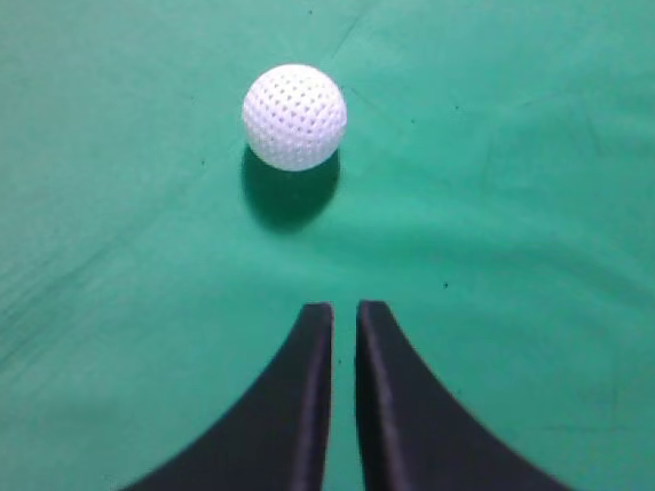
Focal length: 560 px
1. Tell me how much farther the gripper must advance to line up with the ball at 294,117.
Looks like 3.4in.
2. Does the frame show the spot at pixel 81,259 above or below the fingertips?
The spot at pixel 81,259 appears above the fingertips in the frame.
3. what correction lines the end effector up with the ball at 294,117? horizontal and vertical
Translate 0.7in left and 1.2in up.
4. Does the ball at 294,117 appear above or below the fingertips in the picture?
In the picture, the ball at 294,117 is above the fingertips.
